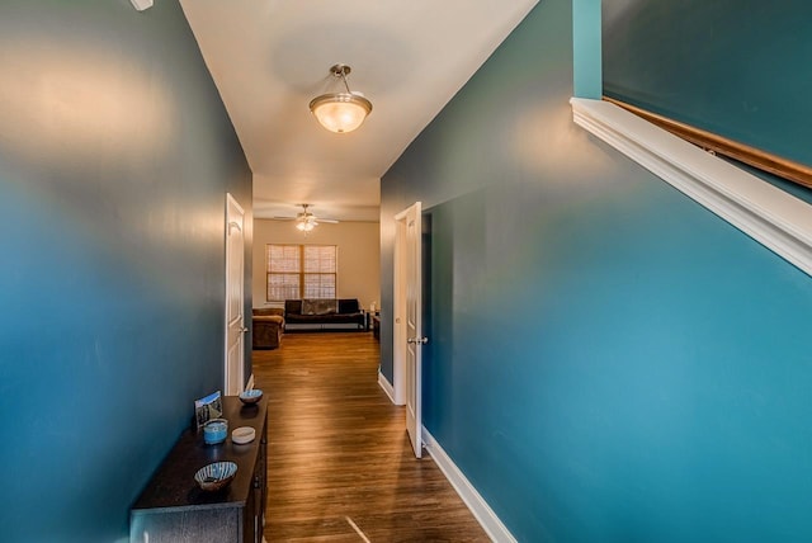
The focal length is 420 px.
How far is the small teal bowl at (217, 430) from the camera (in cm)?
183.8
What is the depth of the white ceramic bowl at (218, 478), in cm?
152.5
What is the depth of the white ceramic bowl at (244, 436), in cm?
185.4
